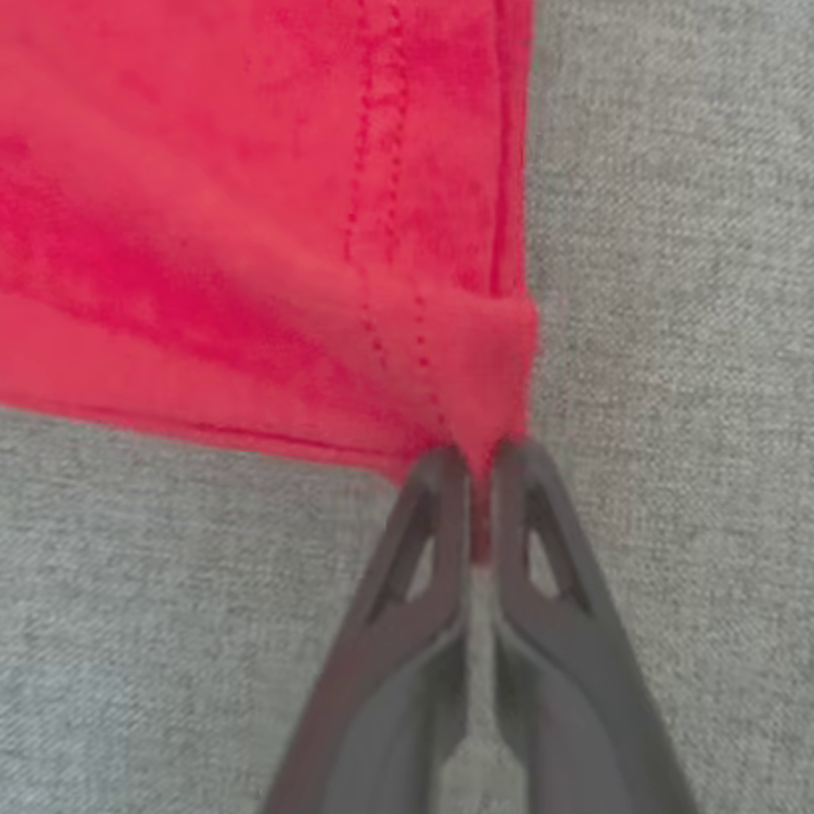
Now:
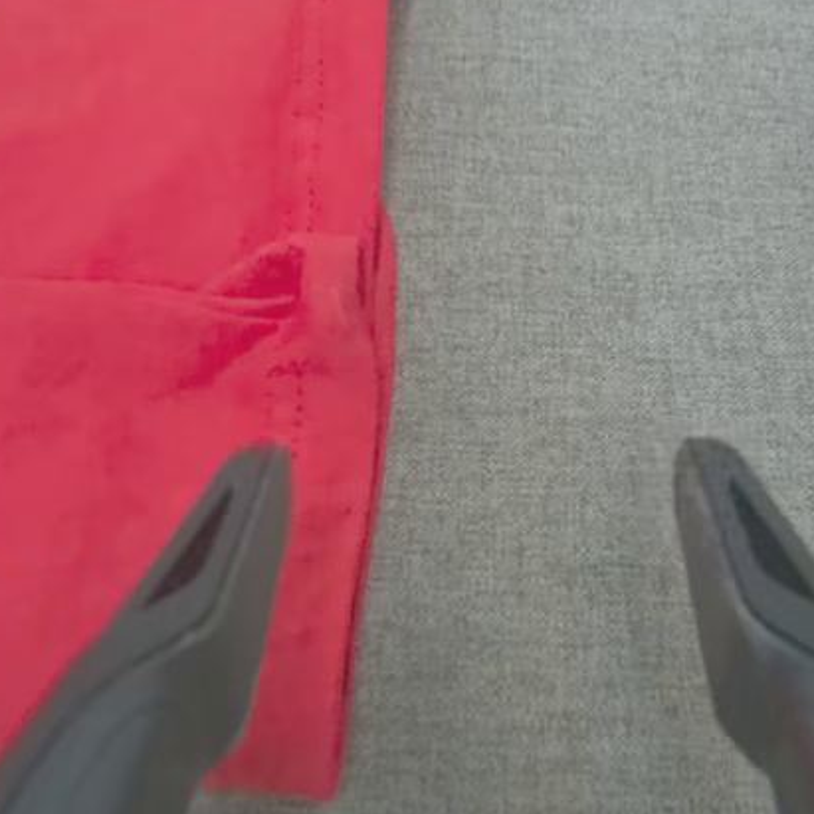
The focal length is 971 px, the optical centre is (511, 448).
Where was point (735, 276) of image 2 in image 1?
out of view
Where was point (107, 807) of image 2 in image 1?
on the gripper
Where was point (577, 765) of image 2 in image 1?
out of view
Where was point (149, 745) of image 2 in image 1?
on the gripper
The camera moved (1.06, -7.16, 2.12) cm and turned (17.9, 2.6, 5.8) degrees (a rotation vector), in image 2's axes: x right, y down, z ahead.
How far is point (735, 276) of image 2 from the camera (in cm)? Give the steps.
Match in image 1: out of view, so can't triangulate
Depth ≈ 17.2 cm
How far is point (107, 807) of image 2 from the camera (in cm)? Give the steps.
Match in image 1: it moves with the camera, so can't triangulate
Depth ≈ 6.9 cm
